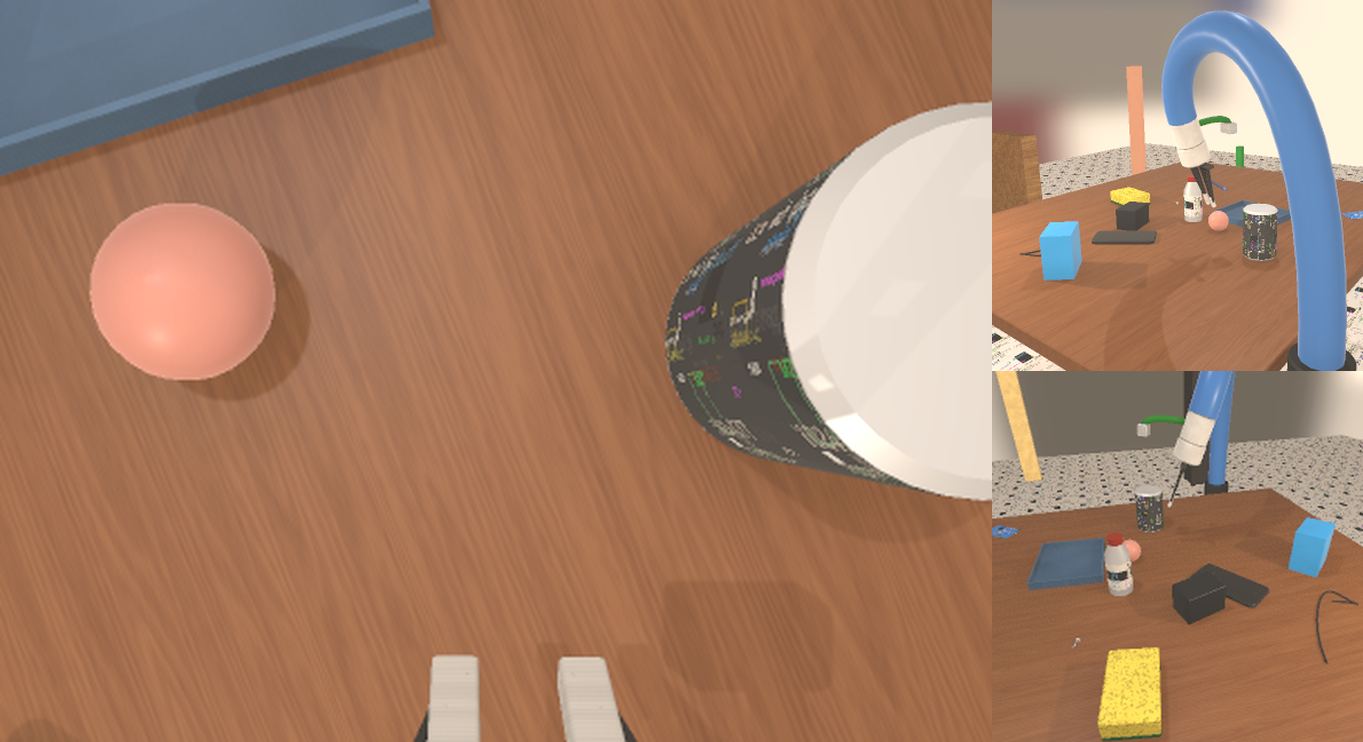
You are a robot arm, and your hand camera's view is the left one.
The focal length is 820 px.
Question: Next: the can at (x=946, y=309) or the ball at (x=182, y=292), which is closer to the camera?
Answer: can

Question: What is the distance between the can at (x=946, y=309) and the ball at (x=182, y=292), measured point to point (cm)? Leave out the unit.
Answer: 17

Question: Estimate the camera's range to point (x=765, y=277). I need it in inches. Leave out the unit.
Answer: 7

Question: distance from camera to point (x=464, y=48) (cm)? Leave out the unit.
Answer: 27

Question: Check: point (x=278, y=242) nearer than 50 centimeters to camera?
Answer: Yes

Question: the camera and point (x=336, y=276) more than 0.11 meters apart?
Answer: Yes

